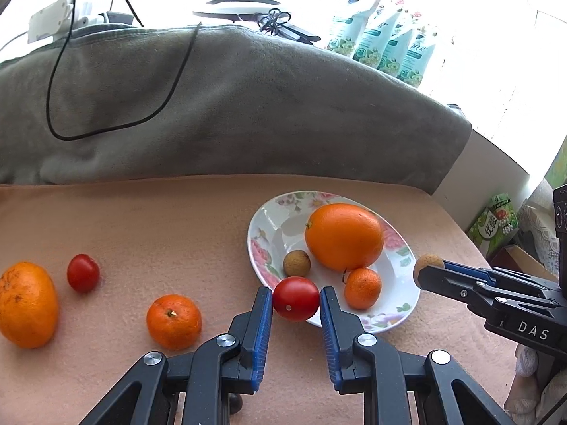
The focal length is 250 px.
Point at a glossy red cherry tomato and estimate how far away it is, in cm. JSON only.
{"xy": [296, 299], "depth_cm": 11.5}
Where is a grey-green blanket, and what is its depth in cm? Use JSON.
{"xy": [241, 106], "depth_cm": 22.6}
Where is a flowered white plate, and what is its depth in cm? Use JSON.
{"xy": [261, 241], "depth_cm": 21.8}
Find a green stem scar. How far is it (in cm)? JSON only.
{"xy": [172, 314], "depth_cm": 13.9}
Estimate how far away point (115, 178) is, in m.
0.22
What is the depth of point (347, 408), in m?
0.14
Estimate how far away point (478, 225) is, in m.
0.64
